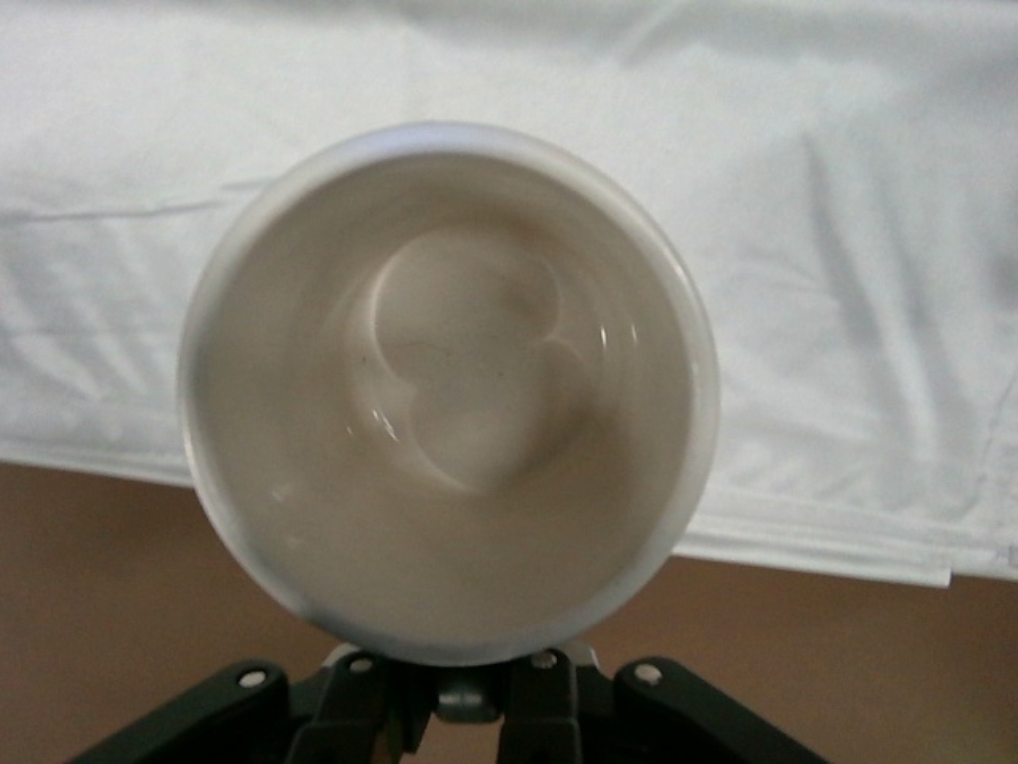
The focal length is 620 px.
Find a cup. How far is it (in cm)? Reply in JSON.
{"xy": [450, 366], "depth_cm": 17.1}
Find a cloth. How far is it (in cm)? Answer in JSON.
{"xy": [821, 150], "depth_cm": 33.0}
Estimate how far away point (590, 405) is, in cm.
16.7
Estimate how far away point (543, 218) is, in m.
0.143
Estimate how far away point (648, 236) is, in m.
0.116
